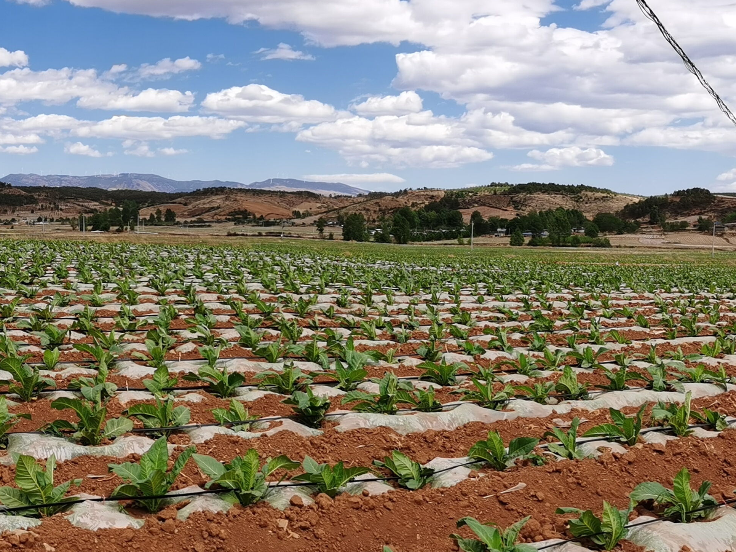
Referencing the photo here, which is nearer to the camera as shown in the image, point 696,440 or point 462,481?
point 462,481

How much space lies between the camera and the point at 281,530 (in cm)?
543

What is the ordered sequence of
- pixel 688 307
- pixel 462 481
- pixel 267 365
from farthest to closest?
pixel 688 307, pixel 267 365, pixel 462 481

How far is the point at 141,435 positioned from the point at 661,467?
15.5 ft

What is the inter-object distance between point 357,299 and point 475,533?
13.6 metres

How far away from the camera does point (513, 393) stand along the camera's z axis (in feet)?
31.9

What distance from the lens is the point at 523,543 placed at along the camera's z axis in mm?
5192

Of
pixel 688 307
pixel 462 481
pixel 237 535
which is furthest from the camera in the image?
pixel 688 307

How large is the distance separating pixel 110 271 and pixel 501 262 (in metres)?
22.0

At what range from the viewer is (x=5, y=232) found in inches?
2539

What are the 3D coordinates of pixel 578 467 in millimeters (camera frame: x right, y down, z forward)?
(1775, 1648, 7079)

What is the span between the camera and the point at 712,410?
8.74 meters

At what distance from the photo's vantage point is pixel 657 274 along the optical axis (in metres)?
33.5

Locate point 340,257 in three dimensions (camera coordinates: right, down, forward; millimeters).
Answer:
(-1504, -961, 39329)

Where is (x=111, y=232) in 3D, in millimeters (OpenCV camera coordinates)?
(-25371, -4270, 73505)

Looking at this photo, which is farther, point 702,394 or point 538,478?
point 702,394

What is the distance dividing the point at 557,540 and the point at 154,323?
860cm

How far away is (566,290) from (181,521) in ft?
67.3

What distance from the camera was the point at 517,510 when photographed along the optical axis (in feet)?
20.2

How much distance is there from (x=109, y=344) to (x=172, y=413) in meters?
3.50

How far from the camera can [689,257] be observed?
6122 centimetres

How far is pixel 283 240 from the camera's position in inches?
2530

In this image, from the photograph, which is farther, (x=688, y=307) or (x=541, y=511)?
(x=688, y=307)
